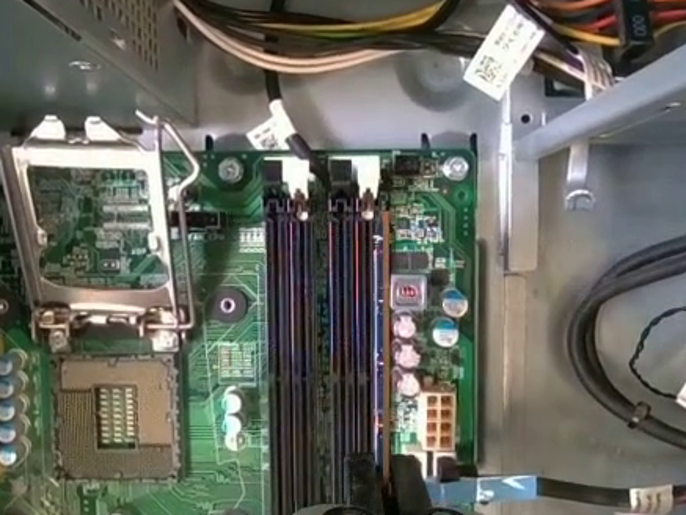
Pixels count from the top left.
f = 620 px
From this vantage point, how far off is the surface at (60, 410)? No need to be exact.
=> 20 centimetres.
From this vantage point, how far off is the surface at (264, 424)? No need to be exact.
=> 20 centimetres.
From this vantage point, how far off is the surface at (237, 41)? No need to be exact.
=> 19 centimetres.
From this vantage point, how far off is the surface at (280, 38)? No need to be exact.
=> 20 centimetres.
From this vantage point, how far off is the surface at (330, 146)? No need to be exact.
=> 21 centimetres.
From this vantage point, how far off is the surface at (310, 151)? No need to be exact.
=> 20 centimetres.
